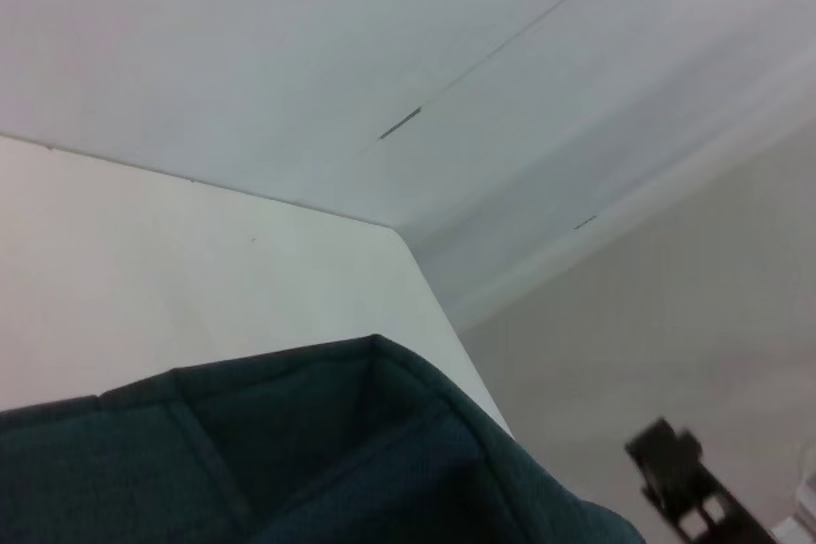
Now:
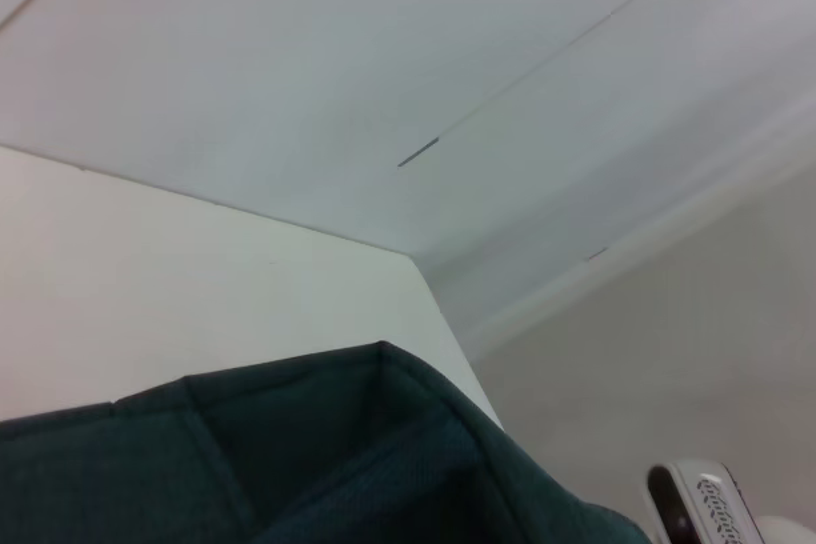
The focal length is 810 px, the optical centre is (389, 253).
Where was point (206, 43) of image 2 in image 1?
[170, 13]
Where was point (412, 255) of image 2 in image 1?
[397, 228]
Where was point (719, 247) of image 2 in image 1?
[707, 212]
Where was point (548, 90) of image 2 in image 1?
[532, 56]
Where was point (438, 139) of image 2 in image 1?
[419, 109]
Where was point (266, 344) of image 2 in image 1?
[246, 325]
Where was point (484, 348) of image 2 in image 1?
[473, 319]
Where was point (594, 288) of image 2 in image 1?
[582, 257]
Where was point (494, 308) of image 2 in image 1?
[482, 279]
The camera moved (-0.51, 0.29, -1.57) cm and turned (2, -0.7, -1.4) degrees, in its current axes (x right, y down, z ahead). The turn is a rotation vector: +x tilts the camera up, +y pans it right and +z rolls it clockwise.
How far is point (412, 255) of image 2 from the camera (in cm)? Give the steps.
In image 1: (397, 228)
Lens distortion: small
With the camera's turn undone = (397, 228) rotated by (-2, 0.7, 1.4) degrees = (407, 257)
Shift in x = 407 - 412 = -5 px, too small to triangulate
Depth ≈ 93.2 cm
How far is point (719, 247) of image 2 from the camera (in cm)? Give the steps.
In image 1: (707, 212)
Lens distortion: small
With the camera's turn undone = (707, 212) rotated by (-2, 0.7, 1.4) degrees = (719, 248)
Shift in y = 248 - 247 = 1 px, too small to triangulate
Depth ≈ 141.2 cm
